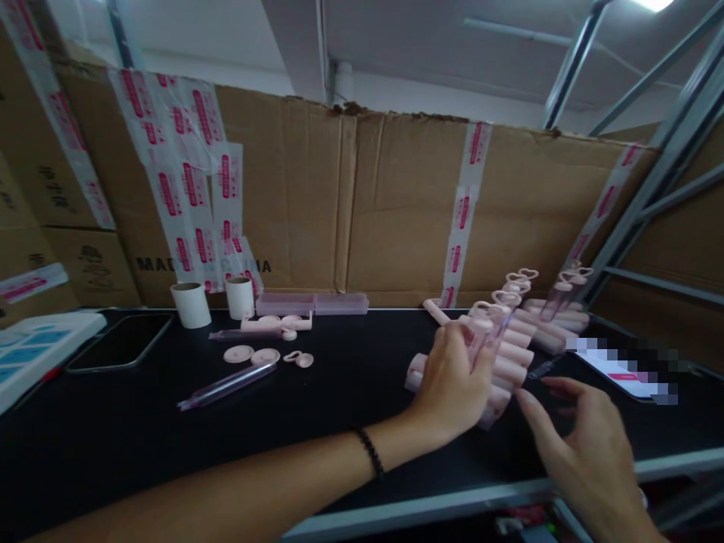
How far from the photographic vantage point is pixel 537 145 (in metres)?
0.45

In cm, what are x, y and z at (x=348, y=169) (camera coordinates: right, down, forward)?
(-2.2, -23.8, 43.7)

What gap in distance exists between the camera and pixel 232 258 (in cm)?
48.8

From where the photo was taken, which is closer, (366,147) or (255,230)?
(366,147)

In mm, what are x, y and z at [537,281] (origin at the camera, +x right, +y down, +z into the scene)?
(460, 36, 622)

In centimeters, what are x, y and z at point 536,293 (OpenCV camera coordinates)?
(45.8, 7.7, 62.1)

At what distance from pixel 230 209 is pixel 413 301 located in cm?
45.7

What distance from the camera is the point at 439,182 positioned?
1.539 ft

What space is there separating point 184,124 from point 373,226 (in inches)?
13.69

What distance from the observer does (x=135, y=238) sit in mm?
455

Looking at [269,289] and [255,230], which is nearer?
[255,230]

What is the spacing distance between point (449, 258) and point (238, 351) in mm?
471

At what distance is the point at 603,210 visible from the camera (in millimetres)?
546

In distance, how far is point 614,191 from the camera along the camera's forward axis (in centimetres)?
52.4

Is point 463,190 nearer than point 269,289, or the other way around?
point 463,190

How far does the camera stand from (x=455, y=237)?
53.1cm

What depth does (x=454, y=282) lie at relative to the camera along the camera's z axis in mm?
587

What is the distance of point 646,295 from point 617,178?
36.9 cm

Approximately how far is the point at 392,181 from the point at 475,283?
1.226 ft

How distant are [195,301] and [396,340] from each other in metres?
0.40

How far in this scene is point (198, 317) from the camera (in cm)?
45.1
